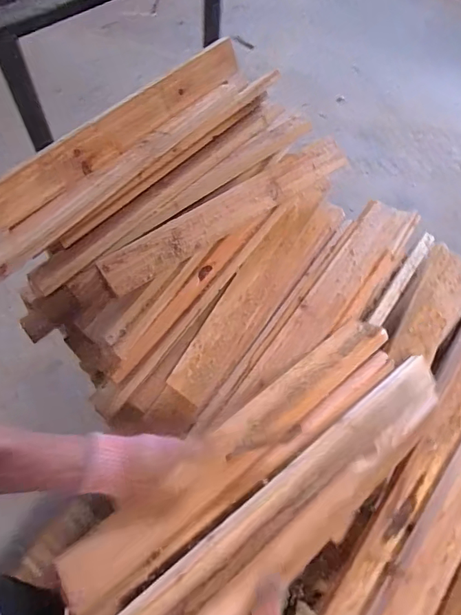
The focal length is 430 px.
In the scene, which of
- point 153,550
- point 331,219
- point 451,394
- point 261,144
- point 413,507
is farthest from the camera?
point 331,219

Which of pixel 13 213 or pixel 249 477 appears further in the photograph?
pixel 13 213

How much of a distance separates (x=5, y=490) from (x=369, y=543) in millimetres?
418

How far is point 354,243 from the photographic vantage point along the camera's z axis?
77.1 centimetres

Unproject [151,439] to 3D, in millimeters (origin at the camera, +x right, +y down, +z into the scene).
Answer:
(-91, 147, 515)

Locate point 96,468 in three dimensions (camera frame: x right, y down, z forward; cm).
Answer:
(-14.4, 16.9, 48.1)

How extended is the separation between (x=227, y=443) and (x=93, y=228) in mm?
380

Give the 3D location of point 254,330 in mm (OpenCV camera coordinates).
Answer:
(38, 33, 706)

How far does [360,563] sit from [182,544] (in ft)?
0.716

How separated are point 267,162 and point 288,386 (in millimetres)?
386

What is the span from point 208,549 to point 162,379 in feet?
0.868

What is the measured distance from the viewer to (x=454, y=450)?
0.600 meters

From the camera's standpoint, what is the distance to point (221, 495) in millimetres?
511

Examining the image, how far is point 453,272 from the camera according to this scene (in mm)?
746

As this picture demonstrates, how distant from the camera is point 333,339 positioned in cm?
66.5

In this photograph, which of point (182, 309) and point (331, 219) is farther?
point (331, 219)

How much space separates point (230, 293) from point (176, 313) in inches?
3.86

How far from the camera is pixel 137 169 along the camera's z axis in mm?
637

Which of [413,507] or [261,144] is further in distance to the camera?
[261,144]

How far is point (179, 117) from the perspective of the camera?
0.690 meters

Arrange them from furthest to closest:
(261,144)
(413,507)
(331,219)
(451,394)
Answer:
(331,219)
(261,144)
(451,394)
(413,507)

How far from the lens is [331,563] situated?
58.0 centimetres

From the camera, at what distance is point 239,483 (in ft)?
1.695
